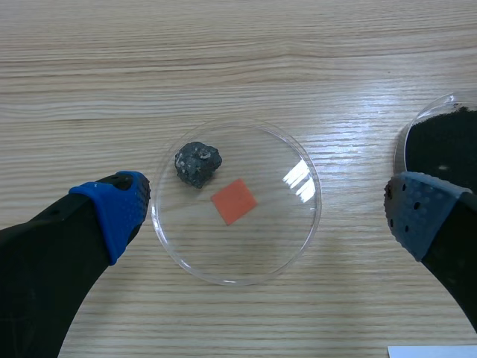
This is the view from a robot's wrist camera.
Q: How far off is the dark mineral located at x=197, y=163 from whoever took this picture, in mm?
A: roughly 153 mm
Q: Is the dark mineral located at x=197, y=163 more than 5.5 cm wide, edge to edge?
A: no
